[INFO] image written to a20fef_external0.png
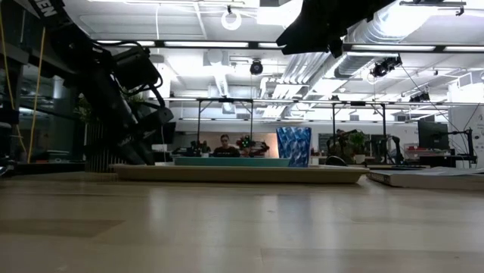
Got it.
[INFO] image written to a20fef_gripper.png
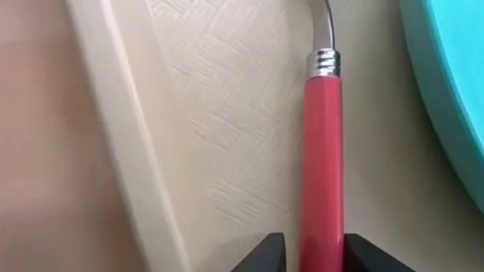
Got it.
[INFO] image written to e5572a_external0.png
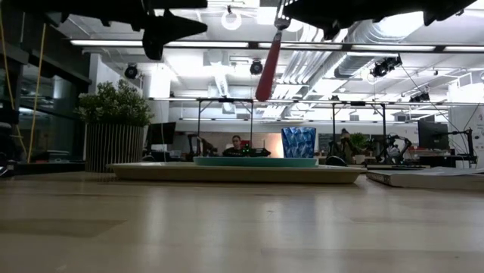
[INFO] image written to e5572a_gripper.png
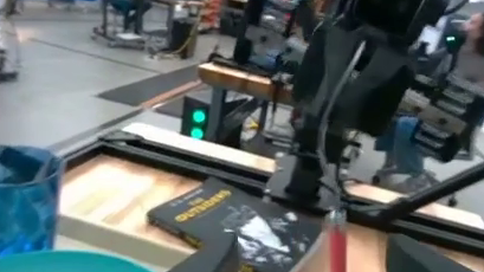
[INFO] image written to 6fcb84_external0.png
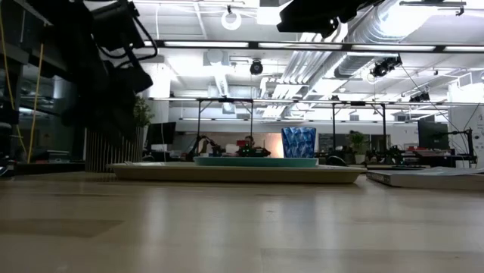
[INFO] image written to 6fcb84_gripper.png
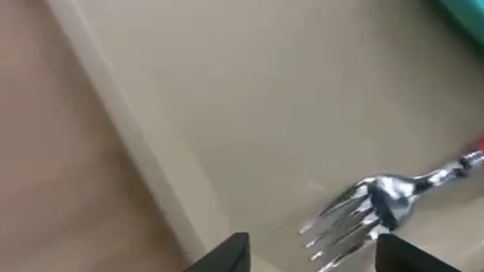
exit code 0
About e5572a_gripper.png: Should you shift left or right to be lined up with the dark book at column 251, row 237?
left
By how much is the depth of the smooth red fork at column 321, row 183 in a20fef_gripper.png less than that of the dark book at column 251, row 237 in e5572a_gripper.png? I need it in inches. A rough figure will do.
16 inches
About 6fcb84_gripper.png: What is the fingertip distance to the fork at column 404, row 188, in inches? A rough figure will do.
3 inches
